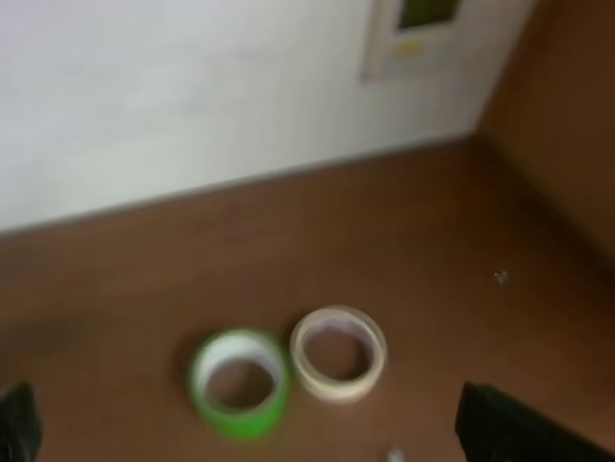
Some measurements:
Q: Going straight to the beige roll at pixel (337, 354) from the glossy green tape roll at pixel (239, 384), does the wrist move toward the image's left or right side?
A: Right
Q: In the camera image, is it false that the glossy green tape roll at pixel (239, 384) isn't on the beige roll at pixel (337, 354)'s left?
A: Yes
